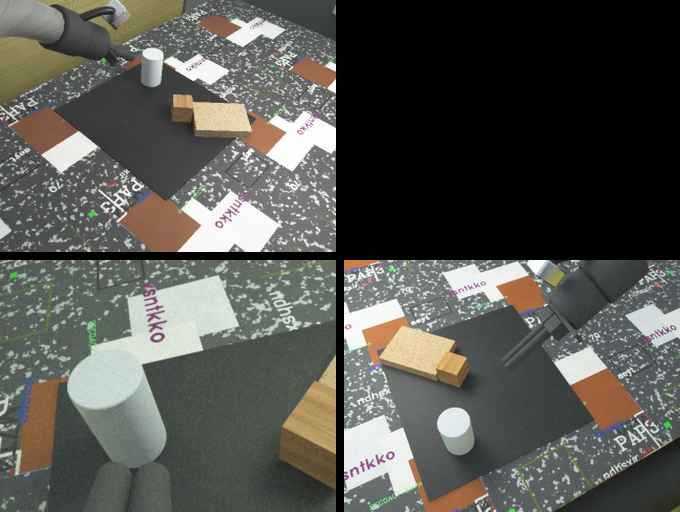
Does pixel column 31, row 377 sit beyond the 20 cm mark from the camera? (yes/no) -> Yes
Distance of the cube @ column 326, row 433 from the lens? Tell me briefly. -> Approximately 23.4 cm.
Along the optical axis, what's the offset from pixel column 135, row 327 to pixel column 72, row 282? Tell me briefly. -> My estimate is 7.8 cm.
camera to the cylinder @ column 118, row 407 distance pls
Tell me briefly. -> Estimated at 23.3 cm.
Work out how far pixel column 207, row 465 is from the camera's viewpoint. Tell me briefly. -> 28.5 cm or so.
